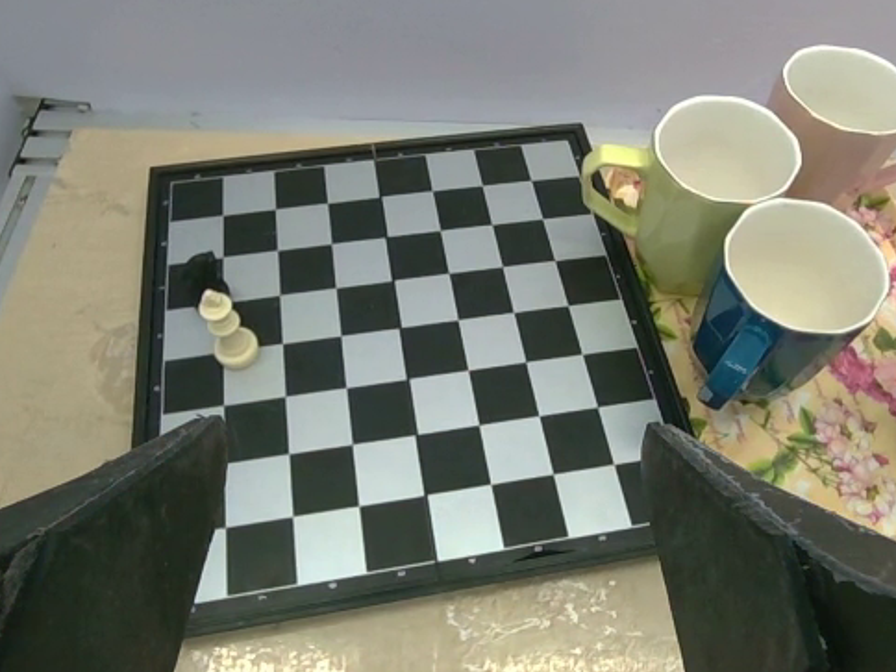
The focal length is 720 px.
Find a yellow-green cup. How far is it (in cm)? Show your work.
Position in the image: (722, 156)
Opposite edges: (630, 236), (761, 105)
Size in pixels = sqrt((761 - 630)^2 + (236 - 105)^2) = 185 px
Real size: about 10.8 cm
Depth = focal length * real size / size in pixels = 720 * 10.8 / 185 = 42.0 cm
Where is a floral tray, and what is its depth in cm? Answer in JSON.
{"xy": [828, 443], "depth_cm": 43.6}
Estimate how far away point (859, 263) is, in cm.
37.4
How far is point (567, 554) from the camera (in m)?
0.381
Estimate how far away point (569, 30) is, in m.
0.523
